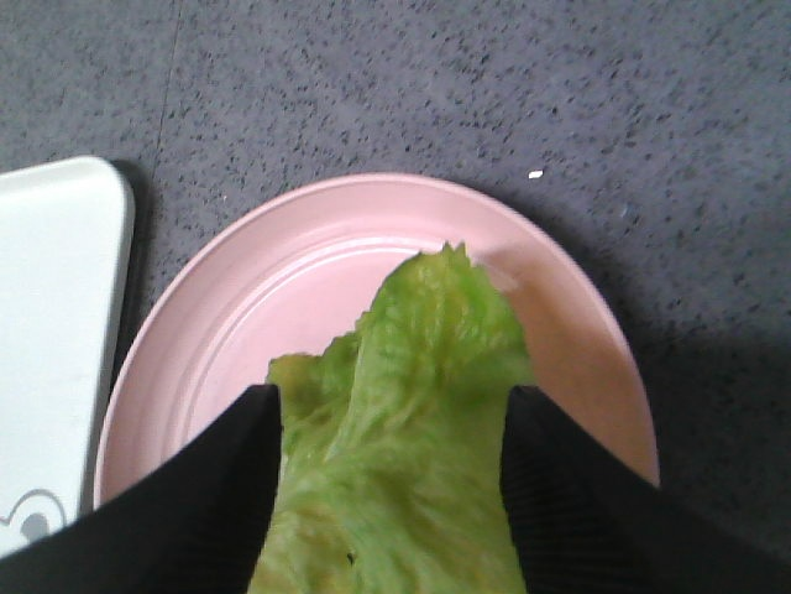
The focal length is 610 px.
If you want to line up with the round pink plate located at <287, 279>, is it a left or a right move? Left.
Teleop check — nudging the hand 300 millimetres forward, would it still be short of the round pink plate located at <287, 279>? No.
